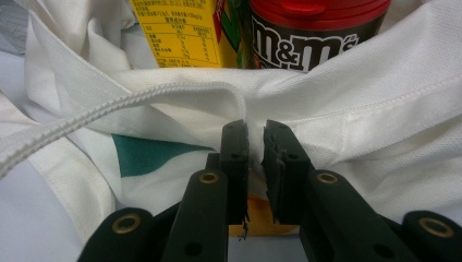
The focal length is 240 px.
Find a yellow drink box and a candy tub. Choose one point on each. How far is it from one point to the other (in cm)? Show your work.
Yellow drink box: pixel (180, 33), depth ~ 11.2 cm
Candy tub: pixel (317, 37), depth ~ 10.1 cm
Gap in the image plane ~ 6.1 cm
Depth gap = 11.2 - 10.1 = 1.1 cm
Distance = sqrt(gap in the image plane**2 + depth gap**2) = sqrt(6.1**2 + 1.1**2) = 6.2 cm
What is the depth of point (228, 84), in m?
0.091
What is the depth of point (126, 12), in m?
0.216
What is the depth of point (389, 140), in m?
0.078
